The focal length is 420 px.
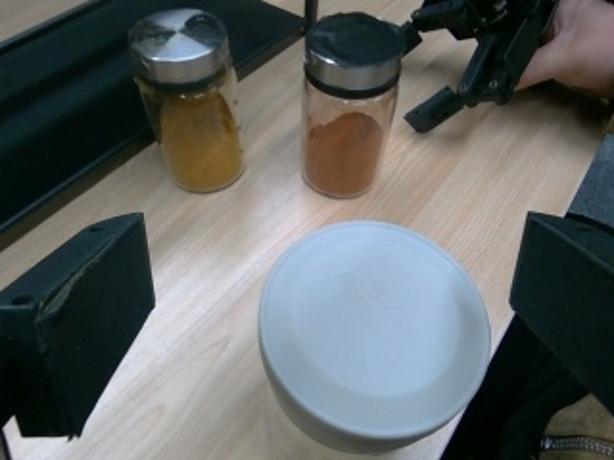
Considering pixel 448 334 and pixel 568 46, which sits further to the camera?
pixel 568 46

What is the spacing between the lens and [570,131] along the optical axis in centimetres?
31.5

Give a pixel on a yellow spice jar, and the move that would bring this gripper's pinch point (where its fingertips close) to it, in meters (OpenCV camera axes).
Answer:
(188, 102), offset (-0.068, -0.071, 0.095)

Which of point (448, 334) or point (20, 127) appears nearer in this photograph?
point (448, 334)

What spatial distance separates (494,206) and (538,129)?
93mm

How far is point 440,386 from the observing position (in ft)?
0.268

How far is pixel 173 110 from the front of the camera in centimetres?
21.1

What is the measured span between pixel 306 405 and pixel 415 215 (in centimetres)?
19.9

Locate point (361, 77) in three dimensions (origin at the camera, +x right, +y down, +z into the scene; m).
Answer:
(0.026, -0.073, 0.198)

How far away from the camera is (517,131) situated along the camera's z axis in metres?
0.312

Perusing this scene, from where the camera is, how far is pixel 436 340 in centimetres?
8.7

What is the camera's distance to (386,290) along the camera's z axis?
0.301 ft

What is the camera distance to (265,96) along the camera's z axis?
1.057 feet

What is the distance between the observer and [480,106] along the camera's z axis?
0.328 m

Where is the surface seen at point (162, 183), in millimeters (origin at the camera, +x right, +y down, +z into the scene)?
(-93, -30, 265)

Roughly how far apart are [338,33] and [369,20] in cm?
2.0

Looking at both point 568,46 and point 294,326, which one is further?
point 568,46

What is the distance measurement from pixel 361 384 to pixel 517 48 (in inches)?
10.36

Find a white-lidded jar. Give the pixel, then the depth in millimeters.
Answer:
[373, 332], 86 millimeters

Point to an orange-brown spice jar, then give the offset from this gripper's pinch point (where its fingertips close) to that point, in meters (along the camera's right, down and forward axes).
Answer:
[350,106], offset (0.013, -0.069, 0.097)
